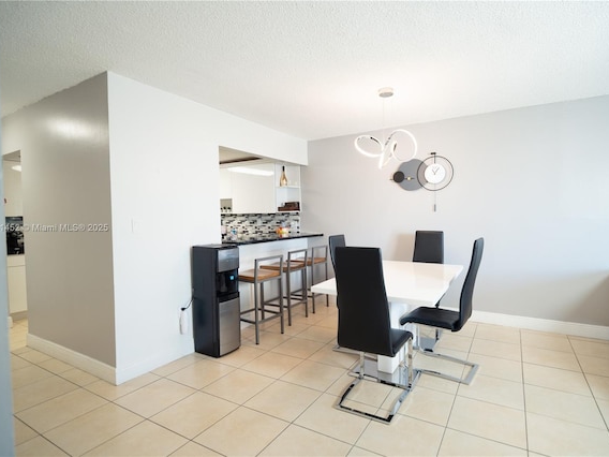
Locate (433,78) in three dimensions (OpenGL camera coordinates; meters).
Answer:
(1.09, 1.26, -2.83)

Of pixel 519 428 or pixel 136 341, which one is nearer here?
pixel 519 428

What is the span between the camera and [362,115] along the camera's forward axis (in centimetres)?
386

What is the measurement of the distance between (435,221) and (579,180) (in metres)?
1.47

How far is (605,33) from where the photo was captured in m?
2.12

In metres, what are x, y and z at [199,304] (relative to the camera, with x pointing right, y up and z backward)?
(-0.98, -0.71, -3.23)

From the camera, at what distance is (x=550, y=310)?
11.8 ft

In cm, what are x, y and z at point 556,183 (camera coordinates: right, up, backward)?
(266, 47, -351)

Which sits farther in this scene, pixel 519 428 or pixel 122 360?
pixel 122 360

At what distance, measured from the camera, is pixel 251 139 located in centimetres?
406

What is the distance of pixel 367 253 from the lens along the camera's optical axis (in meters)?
2.05

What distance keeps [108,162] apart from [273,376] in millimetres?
2111

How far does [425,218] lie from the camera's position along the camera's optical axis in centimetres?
425

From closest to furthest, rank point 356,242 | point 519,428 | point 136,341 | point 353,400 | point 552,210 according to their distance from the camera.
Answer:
point 519,428
point 353,400
point 136,341
point 552,210
point 356,242

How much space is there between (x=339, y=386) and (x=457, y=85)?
8.93ft

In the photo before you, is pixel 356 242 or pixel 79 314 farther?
pixel 356 242

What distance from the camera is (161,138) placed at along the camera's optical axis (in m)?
3.01

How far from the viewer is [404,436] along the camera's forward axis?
1.96m

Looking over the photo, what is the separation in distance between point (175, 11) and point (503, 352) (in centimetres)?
364

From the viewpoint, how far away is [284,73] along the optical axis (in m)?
2.69

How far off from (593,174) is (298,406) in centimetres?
358

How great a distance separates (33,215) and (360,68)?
3.35m

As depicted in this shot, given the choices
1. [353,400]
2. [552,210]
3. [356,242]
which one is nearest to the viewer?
[353,400]
